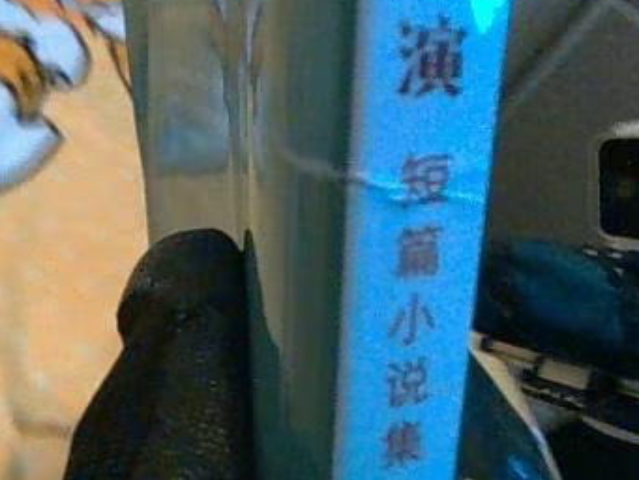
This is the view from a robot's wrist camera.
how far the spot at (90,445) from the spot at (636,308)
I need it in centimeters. 24.3 centimeters
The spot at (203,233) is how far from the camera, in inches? 3.5 inches
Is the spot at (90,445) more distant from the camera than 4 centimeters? yep
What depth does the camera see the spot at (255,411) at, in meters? 0.064 meters
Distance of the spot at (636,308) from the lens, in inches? 10.7 inches
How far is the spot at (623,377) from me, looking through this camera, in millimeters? 286 millimeters
